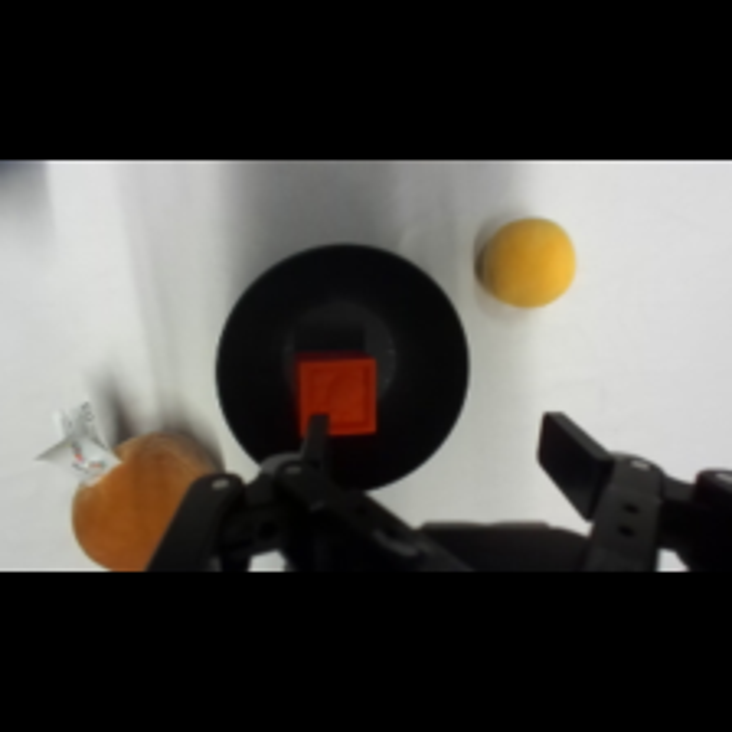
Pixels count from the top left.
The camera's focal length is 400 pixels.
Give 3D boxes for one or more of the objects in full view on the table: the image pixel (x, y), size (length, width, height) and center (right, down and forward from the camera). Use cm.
yellow ball: [531, 263]; [5.8, 5.6, 5.2]; [11.6, -7.7, 30.0] cm

